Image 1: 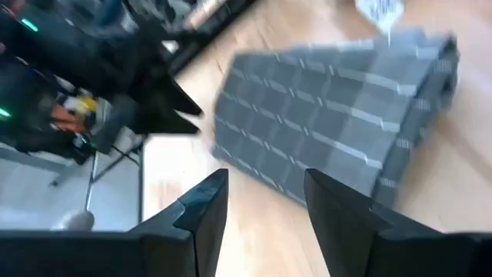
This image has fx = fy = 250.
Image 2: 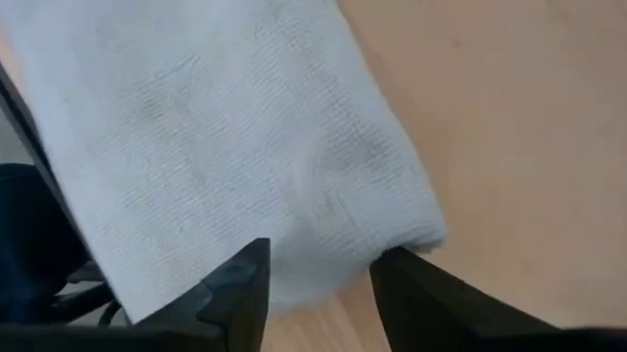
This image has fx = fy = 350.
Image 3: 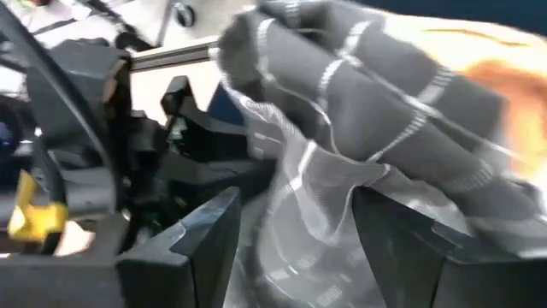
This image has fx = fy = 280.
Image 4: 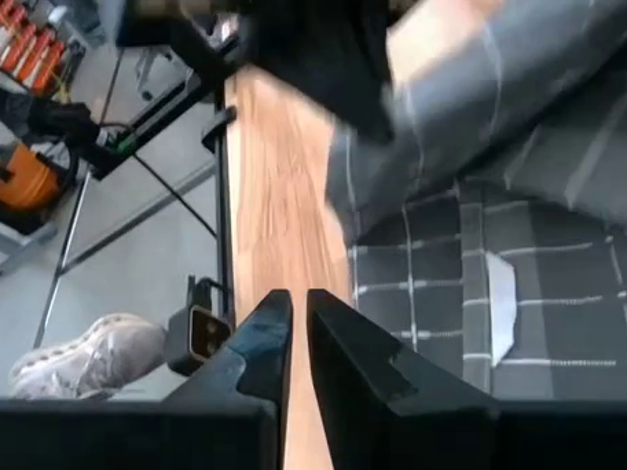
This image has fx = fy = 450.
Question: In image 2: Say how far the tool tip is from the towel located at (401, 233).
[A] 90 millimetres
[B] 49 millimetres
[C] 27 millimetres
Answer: C

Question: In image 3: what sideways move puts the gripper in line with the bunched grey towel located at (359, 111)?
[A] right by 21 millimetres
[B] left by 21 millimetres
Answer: A

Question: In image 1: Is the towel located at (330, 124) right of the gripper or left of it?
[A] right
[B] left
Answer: A

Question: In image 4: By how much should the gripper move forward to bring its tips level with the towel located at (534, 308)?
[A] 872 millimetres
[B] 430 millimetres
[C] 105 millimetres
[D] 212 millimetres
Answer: C

